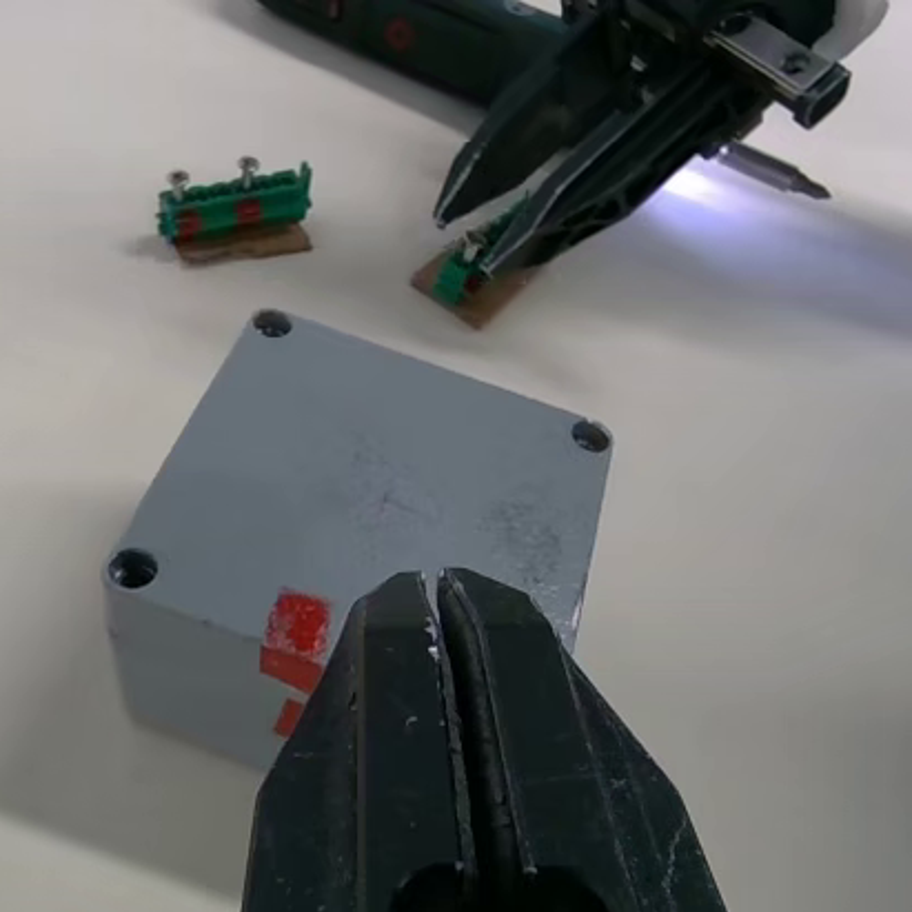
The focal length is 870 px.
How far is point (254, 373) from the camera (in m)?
0.17
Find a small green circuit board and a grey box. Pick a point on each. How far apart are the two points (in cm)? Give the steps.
Small green circuit board: at (198, 211), depth ≈ 25.6 cm
Grey box: at (336, 464), depth ≈ 16.2 cm
Offset across the image ≈ 9.2 cm
Depth offset = 25.6 - 16.2 = 9.4 cm
Total distance = sqrt(offset across the image^2 + depth offset^2) = sqrt(9.2^2 + 9.4^2) = 13.2 cm
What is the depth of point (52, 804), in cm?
16.4
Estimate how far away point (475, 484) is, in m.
0.16
